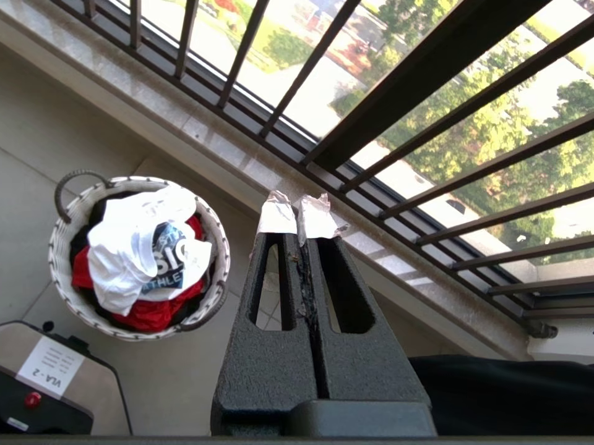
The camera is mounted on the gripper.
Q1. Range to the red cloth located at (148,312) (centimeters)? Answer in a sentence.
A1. The red cloth located at (148,312) appears at a camera distance of 71.8cm.

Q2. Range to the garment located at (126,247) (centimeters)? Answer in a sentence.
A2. The garment located at (126,247) appears at a camera distance of 65.8cm.

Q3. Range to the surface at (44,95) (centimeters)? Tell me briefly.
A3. The surface at (44,95) appears at a camera distance of 95.6cm.

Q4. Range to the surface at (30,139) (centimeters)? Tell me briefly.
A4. The surface at (30,139) appears at a camera distance of 93.8cm.

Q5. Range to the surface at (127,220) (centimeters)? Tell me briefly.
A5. The surface at (127,220) appears at a camera distance of 68.0cm.

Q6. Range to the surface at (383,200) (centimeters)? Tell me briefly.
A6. The surface at (383,200) appears at a camera distance of 94.6cm.

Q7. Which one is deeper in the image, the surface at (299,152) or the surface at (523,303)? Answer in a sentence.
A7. Measured from the camera, the farther of the surface at (523,303) and the surface at (299,152) is the surface at (523,303).

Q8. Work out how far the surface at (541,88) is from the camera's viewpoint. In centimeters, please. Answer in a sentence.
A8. The estimated depth of the surface at (541,88) from the camera is 56.8cm.

